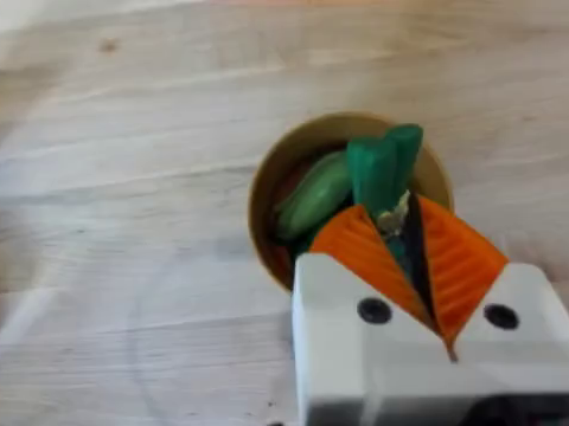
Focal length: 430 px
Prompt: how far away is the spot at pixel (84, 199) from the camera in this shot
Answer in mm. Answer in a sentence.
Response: The camera is separated from the spot at pixel (84, 199) by 403 millimeters.

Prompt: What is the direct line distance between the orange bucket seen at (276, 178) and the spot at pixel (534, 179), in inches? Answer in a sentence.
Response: Measured in 3D, the distance from the orange bucket seen at (276, 178) to the spot at pixel (534, 179) is 9.1 inches.

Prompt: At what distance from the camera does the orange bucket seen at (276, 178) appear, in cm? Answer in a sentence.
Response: Measured from the camera, the orange bucket seen at (276, 178) is 32.9 centimeters away.

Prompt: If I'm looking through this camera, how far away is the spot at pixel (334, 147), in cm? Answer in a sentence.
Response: The z-distance from the camera to the spot at pixel (334, 147) is 33.1 centimeters.

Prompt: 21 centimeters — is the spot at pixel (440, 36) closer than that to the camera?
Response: nope

